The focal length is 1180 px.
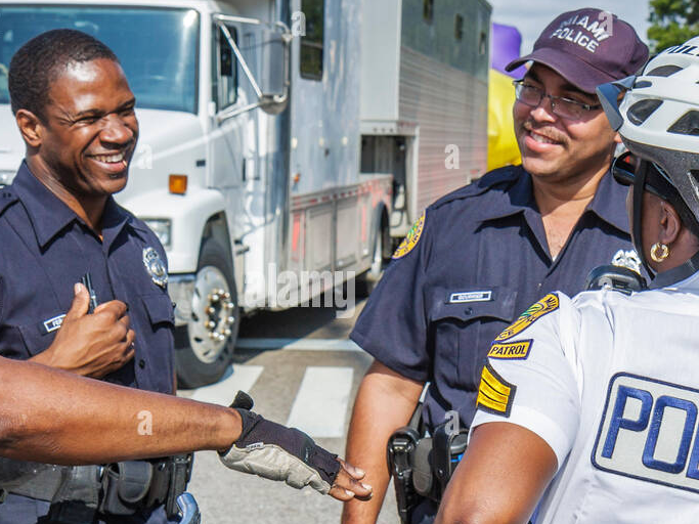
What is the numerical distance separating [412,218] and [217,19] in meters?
6.70

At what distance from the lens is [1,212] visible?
295 centimetres

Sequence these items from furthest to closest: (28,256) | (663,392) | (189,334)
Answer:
(189,334), (28,256), (663,392)

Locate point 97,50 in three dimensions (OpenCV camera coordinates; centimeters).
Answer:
(-68, -57, 320)

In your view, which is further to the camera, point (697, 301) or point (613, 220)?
point (613, 220)

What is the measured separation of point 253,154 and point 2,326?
23.6ft

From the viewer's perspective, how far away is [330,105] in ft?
38.0

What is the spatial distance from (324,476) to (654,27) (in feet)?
224

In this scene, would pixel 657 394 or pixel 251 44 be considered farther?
pixel 251 44

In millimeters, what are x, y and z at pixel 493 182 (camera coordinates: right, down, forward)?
(385, -211, 3209)

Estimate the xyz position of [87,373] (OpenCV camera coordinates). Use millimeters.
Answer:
(-599, 253, 2677)

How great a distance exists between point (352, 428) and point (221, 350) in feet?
20.7

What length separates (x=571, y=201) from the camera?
312 cm

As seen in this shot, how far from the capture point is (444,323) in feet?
9.82

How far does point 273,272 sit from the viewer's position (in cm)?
1036

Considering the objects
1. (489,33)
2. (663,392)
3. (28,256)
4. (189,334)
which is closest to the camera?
(663,392)

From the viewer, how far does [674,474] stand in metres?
1.72

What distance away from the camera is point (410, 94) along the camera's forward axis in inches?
560

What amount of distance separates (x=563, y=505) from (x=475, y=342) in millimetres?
1142

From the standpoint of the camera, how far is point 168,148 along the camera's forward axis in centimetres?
889

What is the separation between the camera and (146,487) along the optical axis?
8.71 feet

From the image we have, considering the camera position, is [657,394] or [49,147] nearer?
[657,394]

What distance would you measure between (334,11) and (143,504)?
30.5ft
